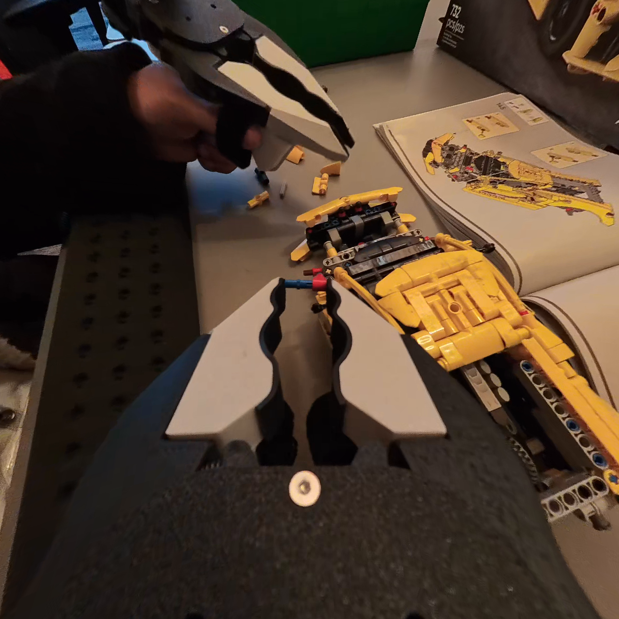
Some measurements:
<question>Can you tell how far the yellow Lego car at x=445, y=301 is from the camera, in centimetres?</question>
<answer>It's 14.0 centimetres away.</answer>
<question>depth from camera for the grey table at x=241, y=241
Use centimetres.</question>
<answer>The grey table at x=241, y=241 sits about 25.4 centimetres away.</answer>
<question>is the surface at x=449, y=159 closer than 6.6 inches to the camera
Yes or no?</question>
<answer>no</answer>
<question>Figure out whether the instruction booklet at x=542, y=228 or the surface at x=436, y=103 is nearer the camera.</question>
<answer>Going with the instruction booklet at x=542, y=228.</answer>
